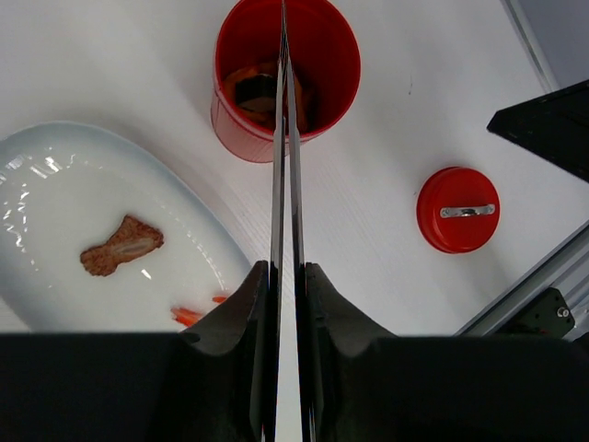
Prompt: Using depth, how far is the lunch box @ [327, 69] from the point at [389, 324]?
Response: 307 mm

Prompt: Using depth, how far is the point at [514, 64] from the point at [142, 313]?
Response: 546 mm

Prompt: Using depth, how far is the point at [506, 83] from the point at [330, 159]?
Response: 263 mm

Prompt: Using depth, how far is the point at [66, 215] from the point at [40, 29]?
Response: 178 mm

